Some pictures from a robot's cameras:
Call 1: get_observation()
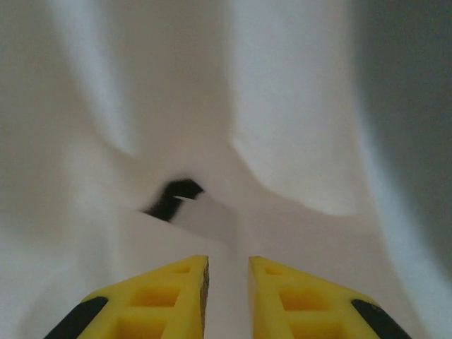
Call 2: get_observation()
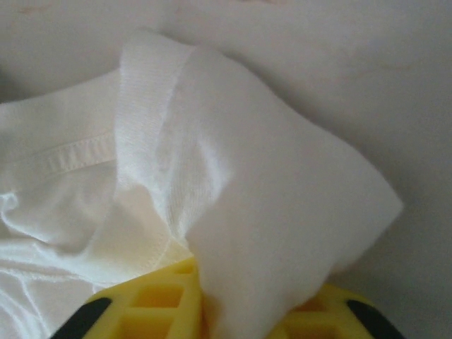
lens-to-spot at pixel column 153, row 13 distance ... 3 inches.
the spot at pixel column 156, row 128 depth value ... 3 inches.
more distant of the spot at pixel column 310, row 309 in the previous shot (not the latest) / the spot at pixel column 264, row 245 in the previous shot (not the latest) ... The spot at pixel column 264, row 245 in the previous shot (not the latest).
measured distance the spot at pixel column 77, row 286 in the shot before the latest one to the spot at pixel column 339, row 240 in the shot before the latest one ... 7 inches.
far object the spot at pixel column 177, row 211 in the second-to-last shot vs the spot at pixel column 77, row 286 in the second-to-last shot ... The spot at pixel column 177, row 211 in the second-to-last shot.
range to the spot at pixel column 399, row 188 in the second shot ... 3 inches.
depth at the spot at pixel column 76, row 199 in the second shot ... 4 inches.
